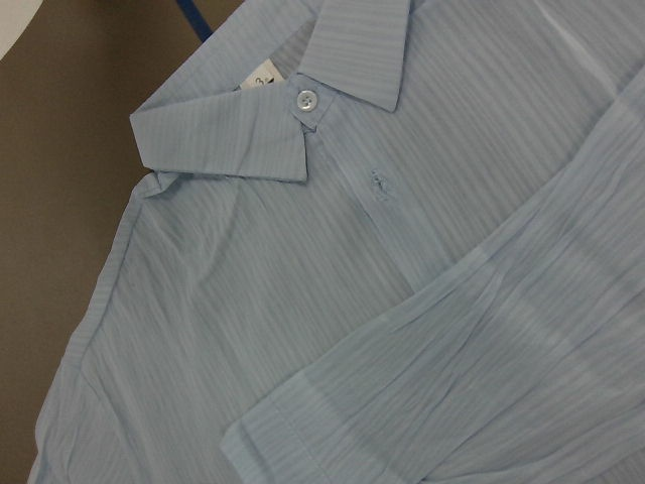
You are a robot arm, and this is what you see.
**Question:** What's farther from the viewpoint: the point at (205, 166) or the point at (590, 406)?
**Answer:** the point at (205, 166)

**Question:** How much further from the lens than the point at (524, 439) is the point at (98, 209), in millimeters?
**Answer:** 107 mm

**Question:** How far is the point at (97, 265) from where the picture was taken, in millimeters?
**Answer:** 338 mm

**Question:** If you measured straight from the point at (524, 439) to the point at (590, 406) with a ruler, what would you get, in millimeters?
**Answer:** 35 mm

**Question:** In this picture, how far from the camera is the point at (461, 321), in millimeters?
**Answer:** 244 mm

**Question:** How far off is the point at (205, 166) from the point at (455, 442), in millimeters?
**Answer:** 218 mm

